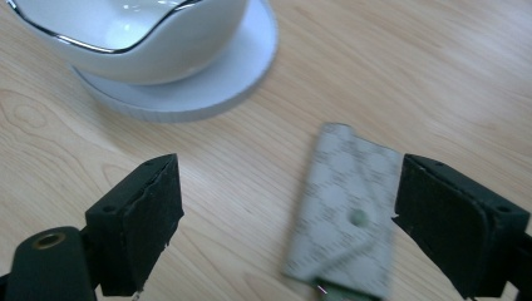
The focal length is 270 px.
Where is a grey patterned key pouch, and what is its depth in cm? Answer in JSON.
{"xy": [340, 247], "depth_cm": 15.5}
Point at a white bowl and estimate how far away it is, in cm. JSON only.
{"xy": [141, 42], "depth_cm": 13.2}
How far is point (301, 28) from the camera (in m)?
0.26
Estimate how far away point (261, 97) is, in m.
0.22
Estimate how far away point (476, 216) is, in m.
0.07
